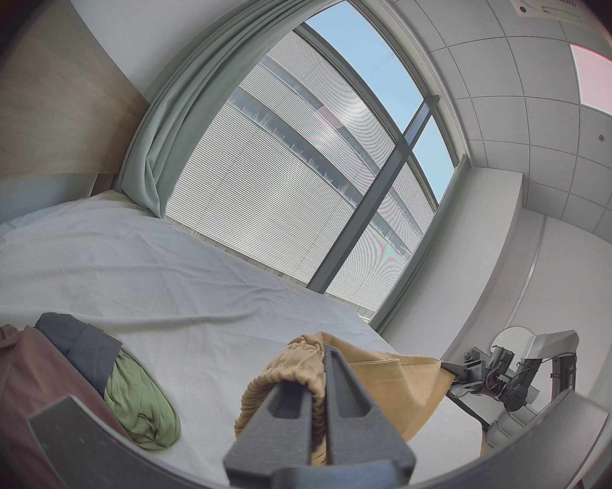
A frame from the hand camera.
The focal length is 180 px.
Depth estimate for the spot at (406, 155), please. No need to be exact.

148 centimetres.

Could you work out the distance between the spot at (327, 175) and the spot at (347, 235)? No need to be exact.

53 centimetres.

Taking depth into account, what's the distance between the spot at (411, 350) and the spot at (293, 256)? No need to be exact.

162 centimetres.

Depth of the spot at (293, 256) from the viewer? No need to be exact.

142 centimetres.

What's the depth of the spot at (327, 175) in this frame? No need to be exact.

134 centimetres.

